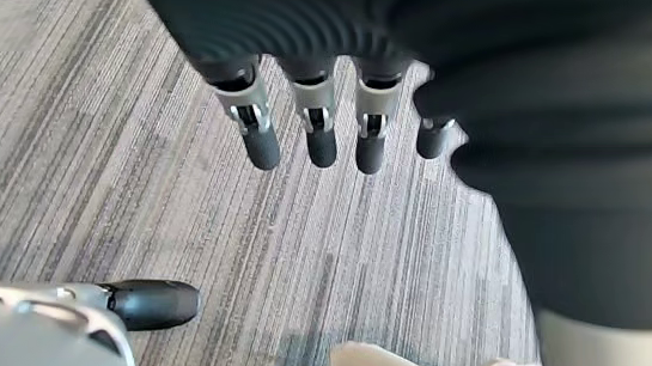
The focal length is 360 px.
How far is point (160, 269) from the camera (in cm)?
53.5
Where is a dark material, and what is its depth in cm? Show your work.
Position in the image: (147, 304)
Opposite edges: (150, 280), (150, 329)
Size in pixels = 329 - 280 = 49 px
True size ≈ 6.5 cm
Distance = focal length * true size / size in pixels = 360 * 6.5 / 49 = 47.8 cm
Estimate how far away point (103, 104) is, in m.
0.537
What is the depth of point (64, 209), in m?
0.496
